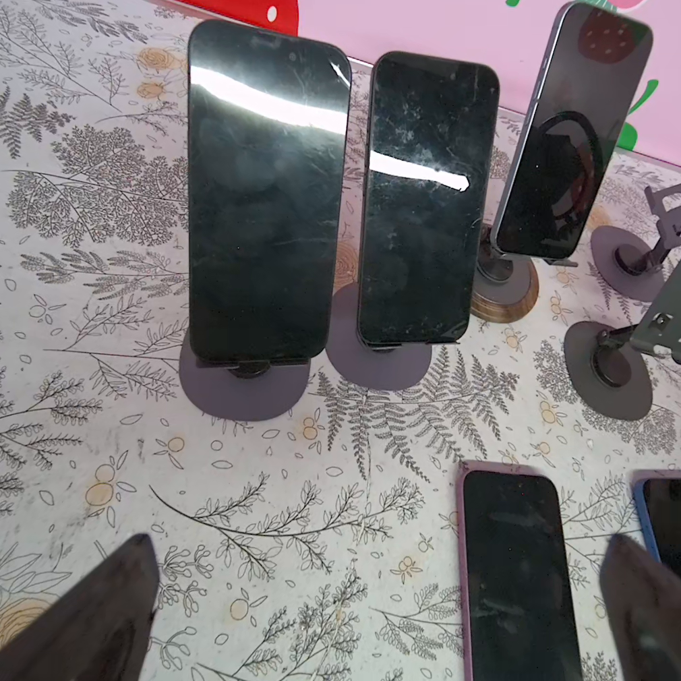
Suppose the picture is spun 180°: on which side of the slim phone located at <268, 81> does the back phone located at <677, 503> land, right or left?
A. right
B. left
B
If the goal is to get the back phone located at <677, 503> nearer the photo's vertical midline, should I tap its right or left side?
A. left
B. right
B
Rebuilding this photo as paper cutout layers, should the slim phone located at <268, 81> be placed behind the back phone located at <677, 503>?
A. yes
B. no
B
